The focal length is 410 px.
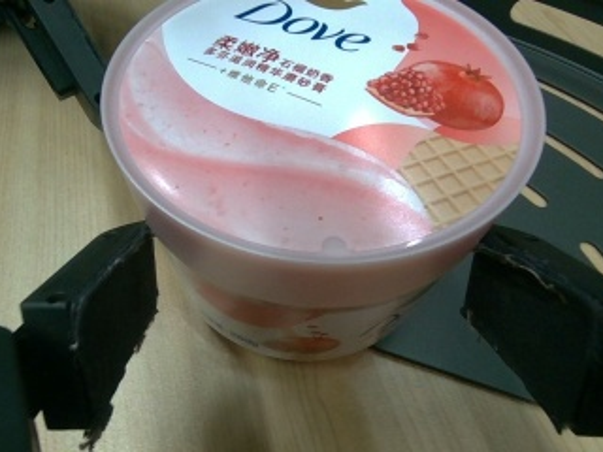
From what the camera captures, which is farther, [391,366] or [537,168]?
[537,168]

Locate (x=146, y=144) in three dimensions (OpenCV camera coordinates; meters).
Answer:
(-0.027, -0.014, 0.070)

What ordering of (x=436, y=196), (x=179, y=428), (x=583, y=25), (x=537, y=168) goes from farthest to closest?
(x=583, y=25), (x=537, y=168), (x=179, y=428), (x=436, y=196)

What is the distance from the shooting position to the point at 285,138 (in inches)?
2.83

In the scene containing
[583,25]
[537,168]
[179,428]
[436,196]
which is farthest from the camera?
[583,25]

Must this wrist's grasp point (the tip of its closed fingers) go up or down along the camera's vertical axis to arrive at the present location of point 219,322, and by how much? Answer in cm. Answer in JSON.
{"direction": "down", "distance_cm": 1.8}

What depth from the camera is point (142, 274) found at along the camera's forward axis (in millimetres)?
79

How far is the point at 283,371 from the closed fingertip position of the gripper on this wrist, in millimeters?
50

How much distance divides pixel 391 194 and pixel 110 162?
151 millimetres

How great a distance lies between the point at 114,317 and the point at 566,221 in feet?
0.621

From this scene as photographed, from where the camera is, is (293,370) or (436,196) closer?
(436,196)

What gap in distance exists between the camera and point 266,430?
0.418 feet

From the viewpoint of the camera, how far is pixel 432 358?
14.5 centimetres

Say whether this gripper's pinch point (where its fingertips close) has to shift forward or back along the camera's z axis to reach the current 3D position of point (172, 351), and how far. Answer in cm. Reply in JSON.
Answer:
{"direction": "forward", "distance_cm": 2.4}

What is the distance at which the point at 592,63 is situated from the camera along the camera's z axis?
9.63 inches

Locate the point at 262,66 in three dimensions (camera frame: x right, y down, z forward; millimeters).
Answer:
(-8, -32, 81)

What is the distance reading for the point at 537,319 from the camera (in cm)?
7.6

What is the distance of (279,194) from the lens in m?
0.066

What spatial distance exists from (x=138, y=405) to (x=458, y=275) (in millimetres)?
125

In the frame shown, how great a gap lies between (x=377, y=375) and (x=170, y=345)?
0.071 meters

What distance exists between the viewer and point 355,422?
0.132 meters

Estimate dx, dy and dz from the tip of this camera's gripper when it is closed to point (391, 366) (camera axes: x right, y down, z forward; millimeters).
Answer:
(30, 42, 31)

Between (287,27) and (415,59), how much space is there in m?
0.028

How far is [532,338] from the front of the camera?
77mm

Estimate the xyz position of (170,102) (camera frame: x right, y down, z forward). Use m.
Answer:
(-0.025, -0.023, 0.075)

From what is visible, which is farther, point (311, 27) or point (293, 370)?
point (293, 370)
